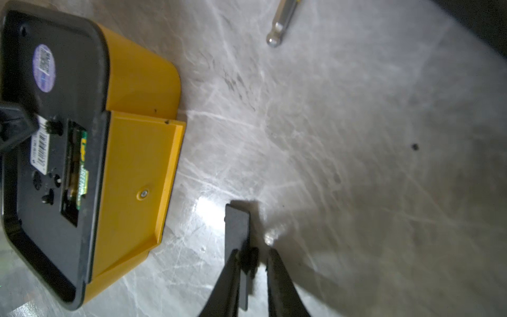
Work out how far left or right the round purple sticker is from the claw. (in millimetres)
114 millimeters left
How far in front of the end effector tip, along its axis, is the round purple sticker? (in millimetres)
approx. 44 millimeters
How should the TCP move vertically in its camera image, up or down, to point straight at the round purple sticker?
up
